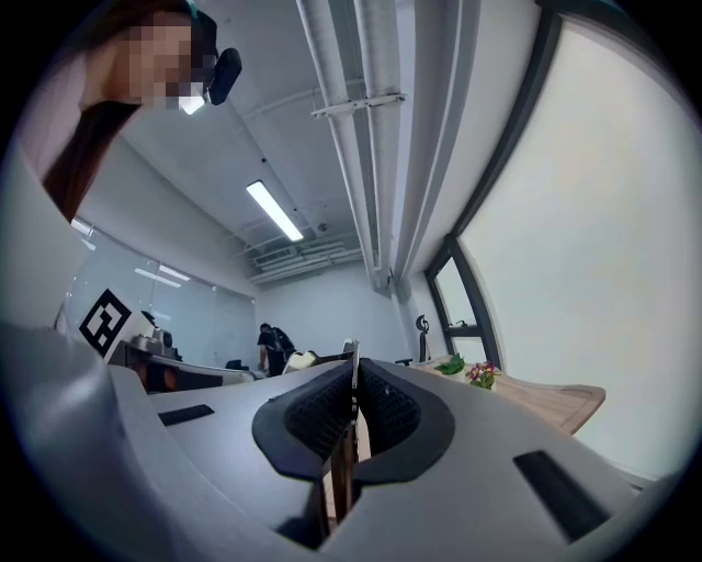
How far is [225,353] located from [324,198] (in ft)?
10.471

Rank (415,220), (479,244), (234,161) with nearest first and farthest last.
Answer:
(479,244)
(415,220)
(234,161)

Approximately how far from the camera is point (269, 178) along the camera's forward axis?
6.772ft

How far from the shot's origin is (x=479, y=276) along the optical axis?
3.818 feet

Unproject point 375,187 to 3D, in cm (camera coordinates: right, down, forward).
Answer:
(13.7, -63.9, 106.3)

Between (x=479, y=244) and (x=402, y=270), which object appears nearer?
(x=479, y=244)

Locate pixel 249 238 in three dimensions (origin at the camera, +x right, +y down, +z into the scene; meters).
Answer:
(-2.210, -0.837, 3.050)

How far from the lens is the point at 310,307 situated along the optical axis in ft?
11.381

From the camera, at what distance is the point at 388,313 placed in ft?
10.526

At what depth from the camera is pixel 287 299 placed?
3.610 metres

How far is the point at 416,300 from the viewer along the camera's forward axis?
7.038 ft

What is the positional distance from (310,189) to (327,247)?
1230 mm

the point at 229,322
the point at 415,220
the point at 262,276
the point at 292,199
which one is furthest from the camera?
the point at 262,276

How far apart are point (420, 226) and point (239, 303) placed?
3.589 metres

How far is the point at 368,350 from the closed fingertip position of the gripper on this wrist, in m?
3.241

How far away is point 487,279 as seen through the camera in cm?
108.9

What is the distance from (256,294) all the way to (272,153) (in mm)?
3012

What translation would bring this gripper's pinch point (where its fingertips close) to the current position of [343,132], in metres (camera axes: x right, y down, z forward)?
(-0.052, -0.770, 0.546)

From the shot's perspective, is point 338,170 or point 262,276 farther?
point 262,276

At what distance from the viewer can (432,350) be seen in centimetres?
189.7

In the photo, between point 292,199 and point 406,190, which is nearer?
point 406,190

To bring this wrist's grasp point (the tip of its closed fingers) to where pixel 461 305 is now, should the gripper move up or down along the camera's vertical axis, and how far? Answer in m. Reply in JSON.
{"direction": "down", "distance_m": 0.224}

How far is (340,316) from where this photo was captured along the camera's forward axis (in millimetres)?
3329

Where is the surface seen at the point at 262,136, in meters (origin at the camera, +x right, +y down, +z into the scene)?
(-1.084, -1.656, 1.419)

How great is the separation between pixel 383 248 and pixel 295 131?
1.754m

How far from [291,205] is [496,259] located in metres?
2.906

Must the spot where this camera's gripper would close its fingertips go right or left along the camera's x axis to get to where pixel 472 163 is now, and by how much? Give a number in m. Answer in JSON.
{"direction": "right", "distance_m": 0.640}
